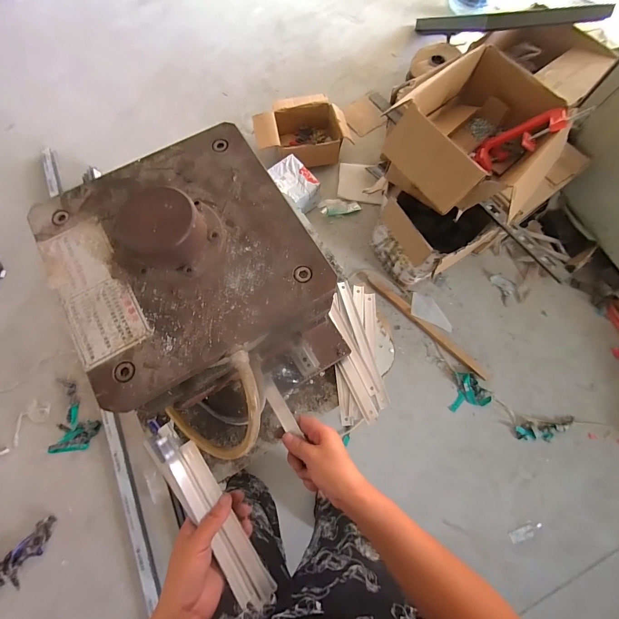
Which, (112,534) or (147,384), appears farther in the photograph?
(112,534)

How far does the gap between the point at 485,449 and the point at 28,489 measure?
1.850m

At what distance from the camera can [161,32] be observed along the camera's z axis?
6.426 feet

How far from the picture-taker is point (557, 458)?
51.46 inches

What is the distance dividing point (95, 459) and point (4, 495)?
365mm

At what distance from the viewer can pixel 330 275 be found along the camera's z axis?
28.8cm

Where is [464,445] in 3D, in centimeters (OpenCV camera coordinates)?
(64.3, 56.8, 132.5)

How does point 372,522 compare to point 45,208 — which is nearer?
point 45,208

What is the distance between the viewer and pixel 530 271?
62.72 inches

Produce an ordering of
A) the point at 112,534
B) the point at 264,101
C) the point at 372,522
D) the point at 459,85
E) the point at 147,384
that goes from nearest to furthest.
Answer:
the point at 147,384 → the point at 372,522 → the point at 459,85 → the point at 112,534 → the point at 264,101

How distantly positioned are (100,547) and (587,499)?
6.143 ft

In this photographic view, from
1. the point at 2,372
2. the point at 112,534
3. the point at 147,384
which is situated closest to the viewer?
the point at 147,384

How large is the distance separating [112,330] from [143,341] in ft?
0.096

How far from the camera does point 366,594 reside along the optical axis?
0.439m

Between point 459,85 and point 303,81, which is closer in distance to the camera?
point 459,85

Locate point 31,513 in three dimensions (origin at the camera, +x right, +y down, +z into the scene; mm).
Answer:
(-1088, 798, 1246)

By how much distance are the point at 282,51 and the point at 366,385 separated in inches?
88.60

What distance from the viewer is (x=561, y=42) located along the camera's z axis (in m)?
1.494

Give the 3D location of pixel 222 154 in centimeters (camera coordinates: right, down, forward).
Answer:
(-9.0, -16.0, 32.8)

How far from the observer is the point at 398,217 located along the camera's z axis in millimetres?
1248

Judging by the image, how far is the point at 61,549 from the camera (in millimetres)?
1182

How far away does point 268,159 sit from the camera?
1631mm

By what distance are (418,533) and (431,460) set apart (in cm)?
110.5
